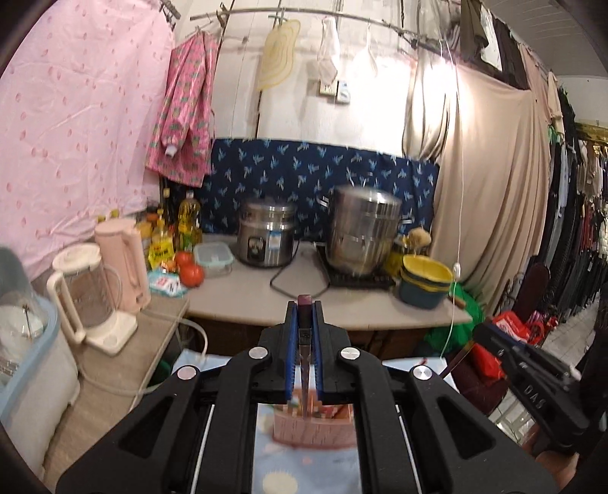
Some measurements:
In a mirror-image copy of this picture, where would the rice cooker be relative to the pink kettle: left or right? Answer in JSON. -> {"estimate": "left"}
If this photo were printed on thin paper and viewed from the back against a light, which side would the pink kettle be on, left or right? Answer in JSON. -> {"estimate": "right"}
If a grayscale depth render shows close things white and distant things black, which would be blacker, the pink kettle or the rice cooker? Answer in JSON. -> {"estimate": "the rice cooker"}
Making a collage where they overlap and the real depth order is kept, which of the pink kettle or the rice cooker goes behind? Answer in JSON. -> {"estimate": "the rice cooker"}
